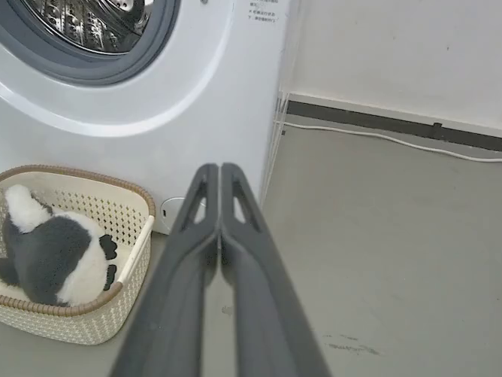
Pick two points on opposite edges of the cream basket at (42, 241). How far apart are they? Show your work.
Actual size ≈ 25.4 cm
Edge pixels: (18, 328), (63, 168)
Size in pixels = √((63 − 18)² + (328 − 168)²) = 166 px
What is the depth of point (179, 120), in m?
0.510
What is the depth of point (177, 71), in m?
0.487
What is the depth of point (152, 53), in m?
0.482
